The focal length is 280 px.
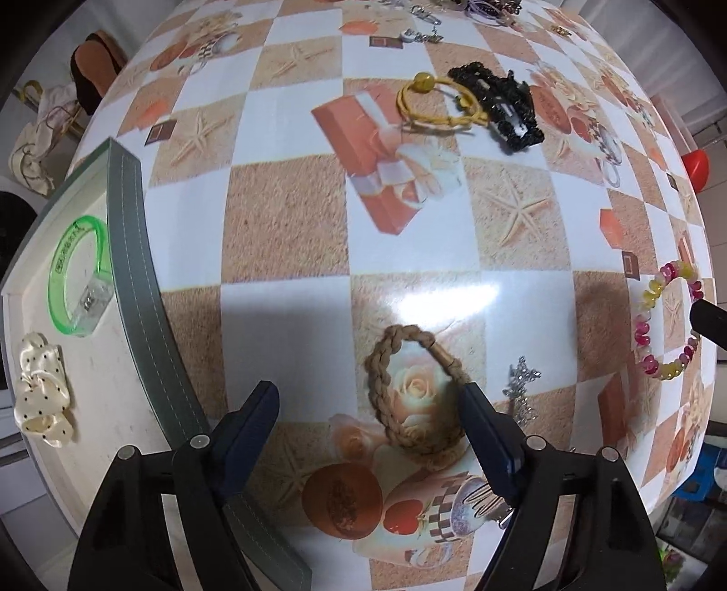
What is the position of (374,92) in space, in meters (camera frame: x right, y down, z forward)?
(0.005, -0.134, 0.135)

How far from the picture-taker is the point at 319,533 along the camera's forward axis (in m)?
0.118

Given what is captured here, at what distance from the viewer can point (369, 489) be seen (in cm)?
12.1

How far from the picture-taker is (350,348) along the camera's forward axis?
125mm

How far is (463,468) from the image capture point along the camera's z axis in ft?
0.404

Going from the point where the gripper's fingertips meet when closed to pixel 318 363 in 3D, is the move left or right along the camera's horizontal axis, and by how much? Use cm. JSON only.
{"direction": "left", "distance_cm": 2.2}

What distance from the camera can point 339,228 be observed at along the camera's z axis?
0.128m

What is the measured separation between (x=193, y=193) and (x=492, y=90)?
19.4 cm

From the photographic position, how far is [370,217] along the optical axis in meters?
0.129

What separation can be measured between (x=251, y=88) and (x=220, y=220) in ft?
0.335

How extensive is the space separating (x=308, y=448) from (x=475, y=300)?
0.353 ft

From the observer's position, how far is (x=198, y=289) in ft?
0.404

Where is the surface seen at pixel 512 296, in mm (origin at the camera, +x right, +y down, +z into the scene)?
(74, -7, 130)

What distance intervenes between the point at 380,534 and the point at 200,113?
0.930 ft

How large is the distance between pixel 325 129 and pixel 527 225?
0.124 m

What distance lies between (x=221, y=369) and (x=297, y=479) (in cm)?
6.7

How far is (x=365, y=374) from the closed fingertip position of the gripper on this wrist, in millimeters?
9

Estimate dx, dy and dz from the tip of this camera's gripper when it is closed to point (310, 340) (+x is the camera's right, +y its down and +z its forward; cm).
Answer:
(-2.5, -2.1, -0.6)

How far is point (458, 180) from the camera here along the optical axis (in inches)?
5.22

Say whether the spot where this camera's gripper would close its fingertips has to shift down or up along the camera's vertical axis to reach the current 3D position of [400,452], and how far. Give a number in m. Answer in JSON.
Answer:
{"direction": "down", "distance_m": 0.034}

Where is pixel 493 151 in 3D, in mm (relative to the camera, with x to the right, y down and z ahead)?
(76, -95, 135)

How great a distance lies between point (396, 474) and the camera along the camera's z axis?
122 millimetres
